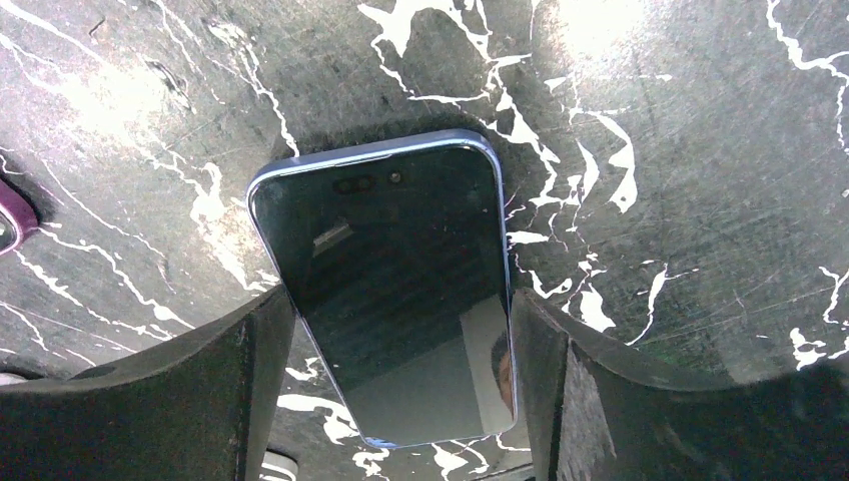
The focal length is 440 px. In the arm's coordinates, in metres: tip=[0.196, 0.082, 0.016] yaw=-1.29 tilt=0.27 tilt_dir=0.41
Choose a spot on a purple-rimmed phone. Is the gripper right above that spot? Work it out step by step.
Purple-rimmed phone: pixel (19, 222)
Where the gripper would land: (402, 296)
Error right in the image ≈ -0.116 m
Error up in the image ≈ 0.030 m
Image right, in the arm's axes = (cos(yaw), sin(yaw)) = (cos(-1.29), sin(-1.29)) = (0.277, -0.961)
Image up, in the arm's axes = (-sin(yaw), cos(yaw)) = (0.961, 0.277)
Move = error right * image right + error up * image up = -0.116 * (0.277, -0.961) + 0.030 * (0.961, 0.277) = (-0.003, 0.120) m
Target = tip + move = (0.196, 0.082) + (-0.003, 0.120) = (0.193, 0.202) m
Length of the move = sqrt((-0.003)^2 + 0.120^2) = 0.120 m
Lined up (within 0.02 m)? 0.120 >= 0.02, so no
